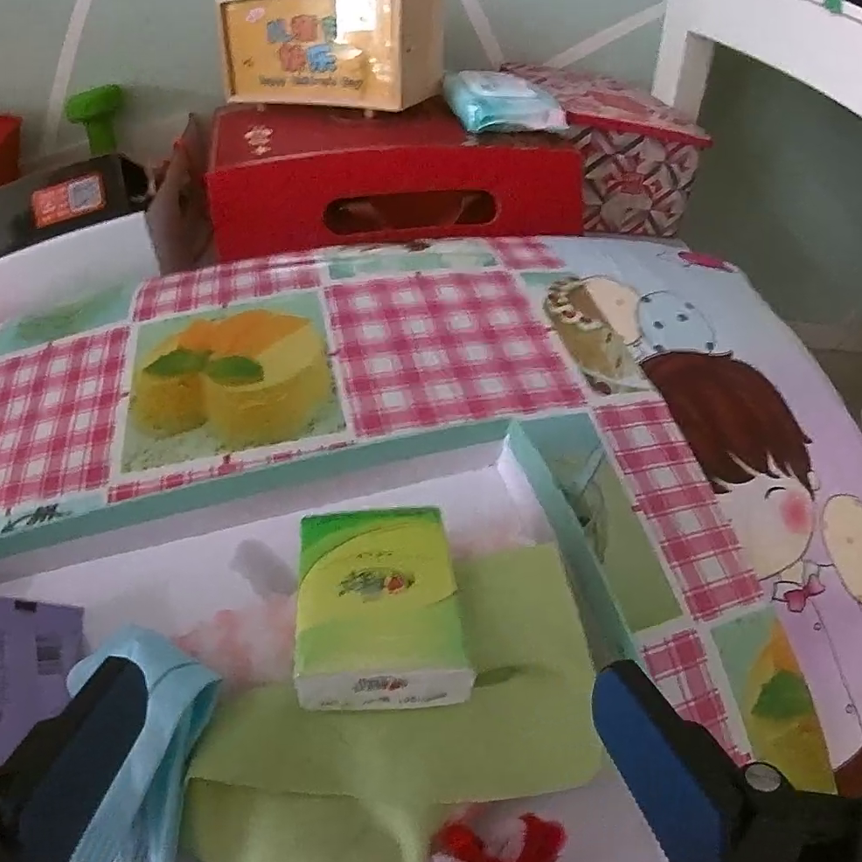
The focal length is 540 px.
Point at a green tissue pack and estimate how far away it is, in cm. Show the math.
Position in the image: (377, 592)
Endpoints: (297, 613), (457, 605)
Apparent span = sqrt((457 - 297)^2 + (613 - 605)^2) = 160 px
Actual span ≈ 4.5 cm
Depth = focal length * actual span / apparent span = 540 * 4.5 / 160 = 15.2 cm
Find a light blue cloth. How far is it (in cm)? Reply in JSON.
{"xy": [134, 833], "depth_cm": 12.9}
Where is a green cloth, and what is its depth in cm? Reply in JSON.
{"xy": [318, 813], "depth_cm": 13.9}
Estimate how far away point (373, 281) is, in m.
0.320
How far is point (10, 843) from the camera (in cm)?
5.3
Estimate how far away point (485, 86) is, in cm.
38.5
